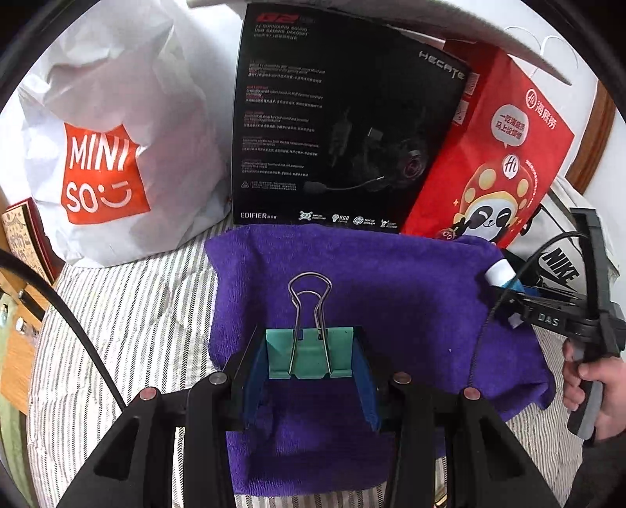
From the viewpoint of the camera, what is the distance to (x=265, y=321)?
0.611 ft

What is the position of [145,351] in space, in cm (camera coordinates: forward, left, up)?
(15.7, 13.5, -6.6)

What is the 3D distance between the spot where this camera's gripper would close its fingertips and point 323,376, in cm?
3.0

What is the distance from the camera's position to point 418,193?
9.75 inches

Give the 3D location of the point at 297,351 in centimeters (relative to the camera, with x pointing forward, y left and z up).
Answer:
(10.9, 0.5, -3.8)

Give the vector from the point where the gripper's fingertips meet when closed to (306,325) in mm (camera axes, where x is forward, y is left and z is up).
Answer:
(64, 2, -10)

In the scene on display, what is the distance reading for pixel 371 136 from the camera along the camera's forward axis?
0.192 metres

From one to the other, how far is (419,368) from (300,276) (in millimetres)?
136

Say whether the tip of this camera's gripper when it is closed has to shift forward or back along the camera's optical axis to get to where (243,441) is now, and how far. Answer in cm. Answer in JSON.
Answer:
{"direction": "back", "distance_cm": 2.5}

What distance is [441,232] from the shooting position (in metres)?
0.269

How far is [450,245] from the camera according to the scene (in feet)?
0.825

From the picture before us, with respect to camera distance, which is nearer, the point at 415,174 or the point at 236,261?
the point at 236,261

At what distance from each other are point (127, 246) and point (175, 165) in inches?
3.65

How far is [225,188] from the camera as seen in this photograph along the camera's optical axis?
0.235 metres

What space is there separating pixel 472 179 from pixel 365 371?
256 mm

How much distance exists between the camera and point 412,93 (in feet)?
0.513

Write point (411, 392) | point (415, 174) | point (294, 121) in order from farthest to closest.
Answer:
point (415, 174)
point (294, 121)
point (411, 392)

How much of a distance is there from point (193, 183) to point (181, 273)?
87 mm

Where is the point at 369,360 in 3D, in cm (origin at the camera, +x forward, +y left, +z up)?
(8.4, -2.3, -3.3)

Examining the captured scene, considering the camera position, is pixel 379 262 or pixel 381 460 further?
pixel 379 262

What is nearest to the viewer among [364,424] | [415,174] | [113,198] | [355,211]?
[113,198]

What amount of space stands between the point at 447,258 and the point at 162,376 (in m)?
0.315

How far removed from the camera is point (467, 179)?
0.214 meters

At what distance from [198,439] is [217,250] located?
0.168 m

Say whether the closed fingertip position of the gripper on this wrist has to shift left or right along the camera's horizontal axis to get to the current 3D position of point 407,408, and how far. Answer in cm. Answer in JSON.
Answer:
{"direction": "right", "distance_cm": 2.9}

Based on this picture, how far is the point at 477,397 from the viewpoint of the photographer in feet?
0.188

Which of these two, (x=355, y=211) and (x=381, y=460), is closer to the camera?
(x=381, y=460)
